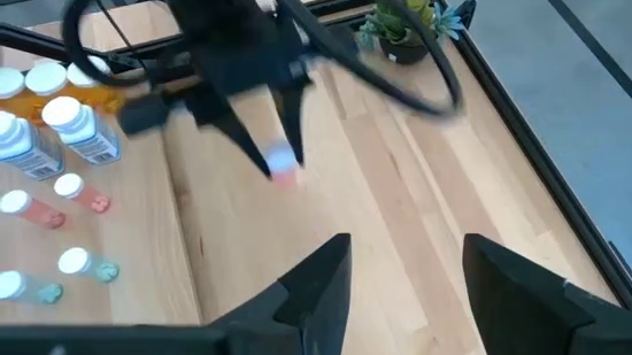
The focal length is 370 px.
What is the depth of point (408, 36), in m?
0.545
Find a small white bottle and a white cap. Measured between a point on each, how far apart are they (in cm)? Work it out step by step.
Small white bottle: at (70, 117), depth ≈ 40.6 cm
White cap: at (70, 183), depth ≈ 39.6 cm
Gap across the image ≈ 7.4 cm
Depth gap = 40.6 - 39.6 = 1.0 cm
Total distance = √(gap across the image² + depth gap²) = √(7.4² + 1.0²) = 7.5 cm
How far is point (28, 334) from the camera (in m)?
0.034
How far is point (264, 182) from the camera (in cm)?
52.6
